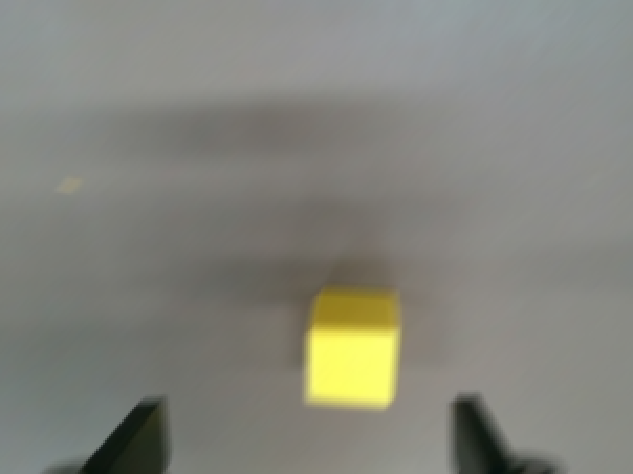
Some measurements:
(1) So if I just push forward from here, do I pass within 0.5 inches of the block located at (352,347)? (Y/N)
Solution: N
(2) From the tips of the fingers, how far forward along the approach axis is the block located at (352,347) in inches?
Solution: 3.8 inches
